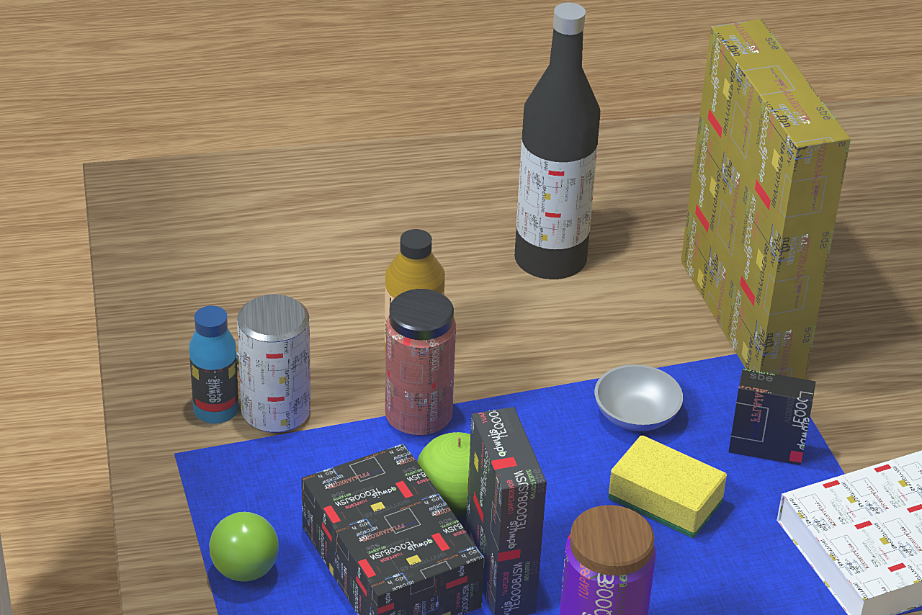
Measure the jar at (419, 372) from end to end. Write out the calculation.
Actual size: about 14.2 cm
Edge pixels: (419, 434), (421, 289)
Size in the image = sqrt((421 - 419)^2 + (434 - 289)^2) = 145 px
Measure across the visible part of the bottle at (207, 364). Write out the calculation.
Actual size: about 4.3 cm
Edge pixels: (190, 365), (236, 363)
Size in the image = sqrt((236 - 190)^2 + (365 - 363)^2) = 46 px
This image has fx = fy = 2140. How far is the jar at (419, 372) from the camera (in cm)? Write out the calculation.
Depth = focal length * actual size / size in the image = 2140 * 14.2 / 145 = 209.6 cm
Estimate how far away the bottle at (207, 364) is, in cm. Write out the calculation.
Depth = focal length * actual size / size in the image = 2140 * 4.3 / 46 = 200.0 cm
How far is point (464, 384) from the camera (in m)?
2.08
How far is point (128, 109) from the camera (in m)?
3.67
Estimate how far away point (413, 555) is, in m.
1.82
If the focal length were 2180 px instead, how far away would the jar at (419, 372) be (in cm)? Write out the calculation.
Depth = focal length * actual size / size in the image = 2180 * 14.2 / 145 = 213.5 cm
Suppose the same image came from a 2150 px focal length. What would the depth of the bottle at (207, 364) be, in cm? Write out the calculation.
Depth = focal length * actual size / size in the image = 2150 * 4.3 / 46 = 201.0 cm
